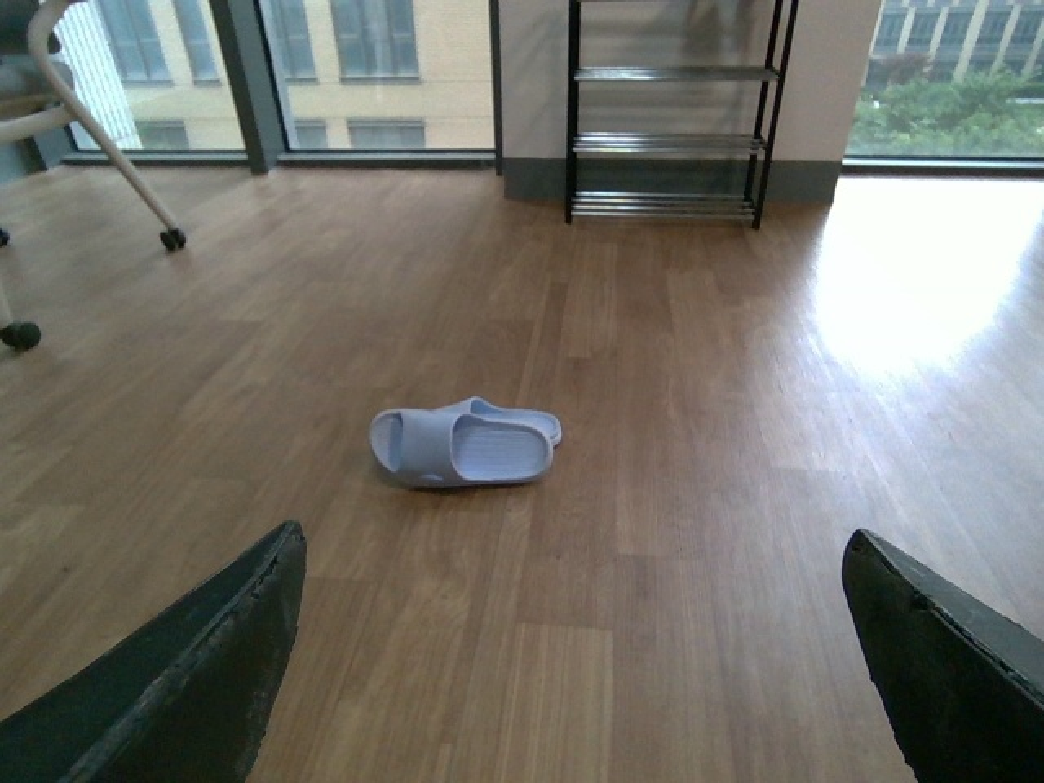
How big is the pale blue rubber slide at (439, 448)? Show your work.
True span ≈ 23.0 cm
Edge pixels: (372, 448), (552, 448)
Apparent span = 552 − 372 = 180 px
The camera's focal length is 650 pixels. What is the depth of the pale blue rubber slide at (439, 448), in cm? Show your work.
Distance from the camera = focal length × true span ÷ apparent span = 650 × 23.0 ÷ 180 = 83.1 cm
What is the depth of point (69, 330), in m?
1.244
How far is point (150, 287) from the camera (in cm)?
141.6
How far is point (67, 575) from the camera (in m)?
0.730
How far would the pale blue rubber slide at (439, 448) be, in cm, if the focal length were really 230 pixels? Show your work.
Distance from the camera = focal length × true span ÷ apparent span = 230 × 23.0 ÷ 180 = 29.4 cm
